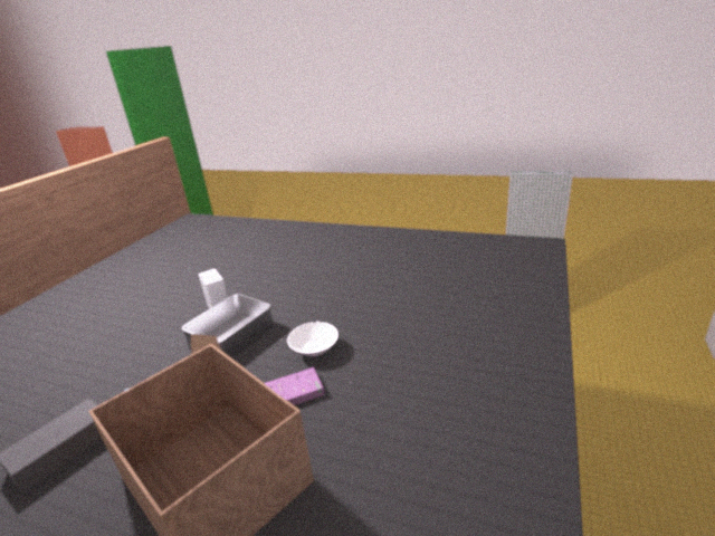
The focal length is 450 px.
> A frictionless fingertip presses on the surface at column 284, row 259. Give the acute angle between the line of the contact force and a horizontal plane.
90 degrees
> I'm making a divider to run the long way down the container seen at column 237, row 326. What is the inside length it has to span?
13 cm
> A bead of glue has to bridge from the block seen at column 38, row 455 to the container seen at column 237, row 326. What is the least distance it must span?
18 cm
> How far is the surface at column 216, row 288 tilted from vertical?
1 degree
